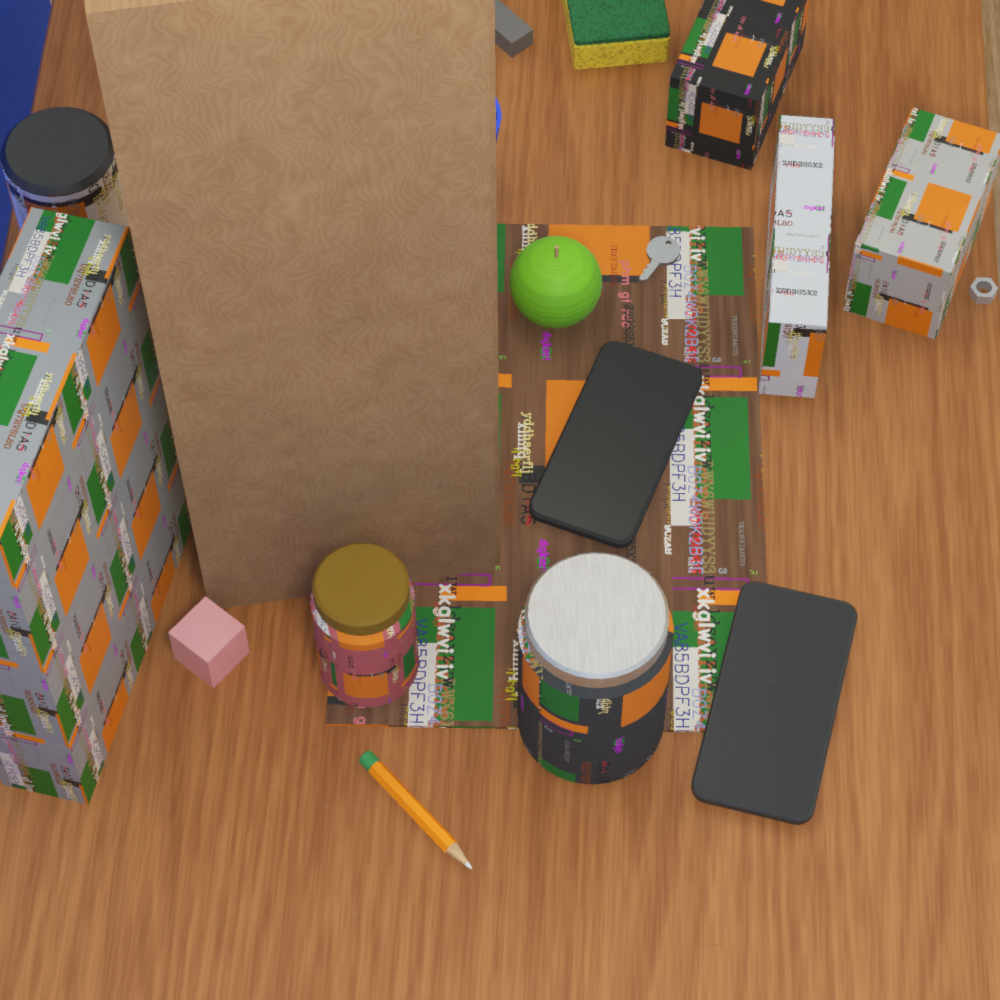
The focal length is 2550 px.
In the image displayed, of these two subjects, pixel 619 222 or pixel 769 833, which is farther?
pixel 619 222

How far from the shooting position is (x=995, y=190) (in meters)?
2.709

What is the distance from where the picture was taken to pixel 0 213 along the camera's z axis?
2.430 metres

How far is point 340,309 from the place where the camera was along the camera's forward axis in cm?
134.5

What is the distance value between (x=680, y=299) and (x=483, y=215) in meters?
0.435

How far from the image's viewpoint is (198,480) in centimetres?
146.2

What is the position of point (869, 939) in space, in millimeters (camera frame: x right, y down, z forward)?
(213, 254, 1474)

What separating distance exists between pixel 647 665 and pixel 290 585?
26.7 cm

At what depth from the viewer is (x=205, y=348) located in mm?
1355

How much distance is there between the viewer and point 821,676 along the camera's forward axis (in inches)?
61.11

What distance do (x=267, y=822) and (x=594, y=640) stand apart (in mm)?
241

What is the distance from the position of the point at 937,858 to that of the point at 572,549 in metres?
0.298

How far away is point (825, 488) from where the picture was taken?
1.636m

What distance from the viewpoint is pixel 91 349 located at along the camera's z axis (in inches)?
52.74

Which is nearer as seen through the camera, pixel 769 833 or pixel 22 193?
pixel 769 833

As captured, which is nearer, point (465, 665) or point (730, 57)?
point (465, 665)

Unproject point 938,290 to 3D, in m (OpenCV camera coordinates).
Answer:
(0.284, -0.136, 1.653)
